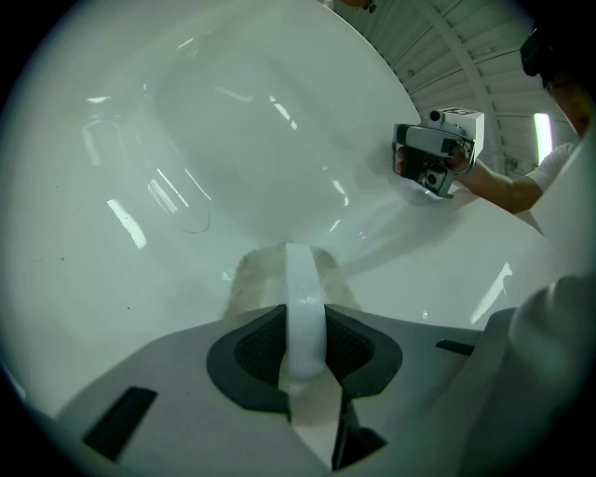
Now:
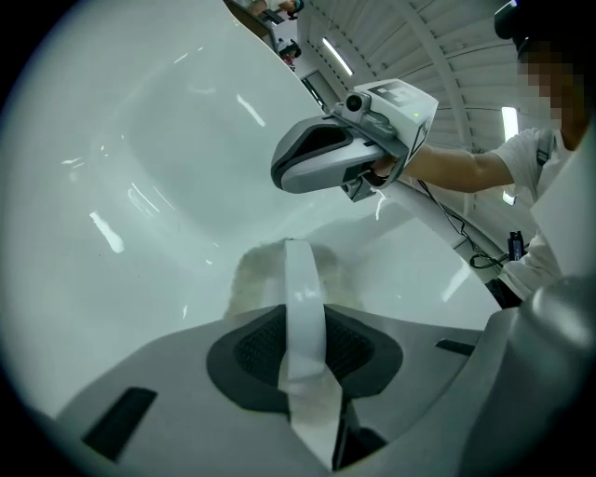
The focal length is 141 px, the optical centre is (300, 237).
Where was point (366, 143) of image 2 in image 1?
moved
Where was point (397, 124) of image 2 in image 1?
moved
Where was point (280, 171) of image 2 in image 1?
moved
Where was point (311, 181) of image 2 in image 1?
moved
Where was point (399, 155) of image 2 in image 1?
moved
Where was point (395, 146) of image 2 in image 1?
moved
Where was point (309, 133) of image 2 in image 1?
moved
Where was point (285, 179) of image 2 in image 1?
moved
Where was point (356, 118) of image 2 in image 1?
moved
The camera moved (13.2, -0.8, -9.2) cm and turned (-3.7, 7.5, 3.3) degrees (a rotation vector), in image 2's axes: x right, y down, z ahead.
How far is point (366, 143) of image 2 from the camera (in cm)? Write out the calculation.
Same point in image 1: it moved, so can't triangulate
Depth by eye ~ 11.9 cm
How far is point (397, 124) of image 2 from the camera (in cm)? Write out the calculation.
Same point in image 1: it moved, so can't triangulate
Depth by eye ~ 10.4 cm
